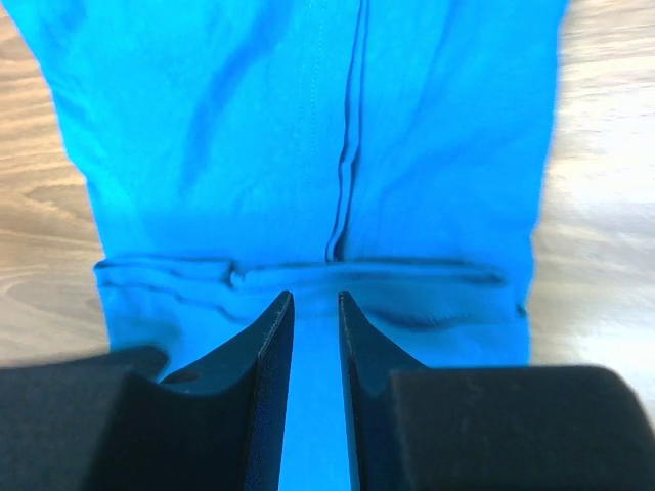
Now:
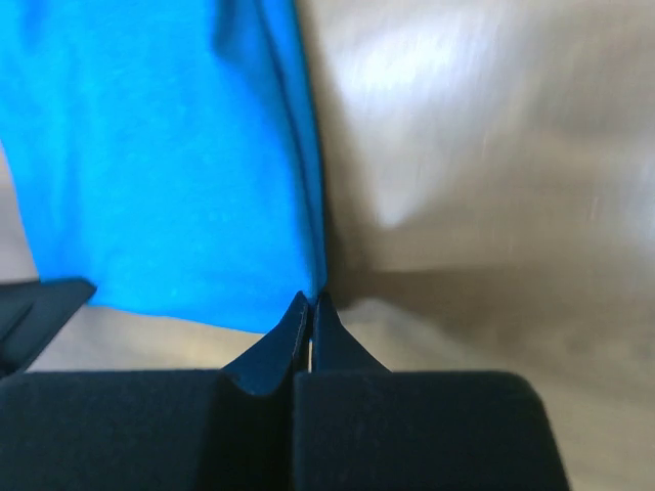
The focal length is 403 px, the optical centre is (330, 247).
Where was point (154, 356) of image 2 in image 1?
out of view
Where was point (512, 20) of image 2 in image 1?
out of view
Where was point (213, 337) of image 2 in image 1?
out of view
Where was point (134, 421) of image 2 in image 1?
on the gripper
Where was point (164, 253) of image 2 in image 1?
out of view
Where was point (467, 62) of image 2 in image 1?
out of view
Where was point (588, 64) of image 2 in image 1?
out of view
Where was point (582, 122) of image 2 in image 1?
out of view
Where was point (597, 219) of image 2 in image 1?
out of view
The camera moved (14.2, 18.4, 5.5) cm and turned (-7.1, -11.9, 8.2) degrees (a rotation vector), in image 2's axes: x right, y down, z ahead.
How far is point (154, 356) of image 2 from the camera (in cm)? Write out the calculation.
In image 1: out of view, so can't triangulate
Estimated depth ≈ 27.7 cm
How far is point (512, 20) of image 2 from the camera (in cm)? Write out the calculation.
In image 1: out of view, so can't triangulate
Estimated depth ≈ 9.7 cm
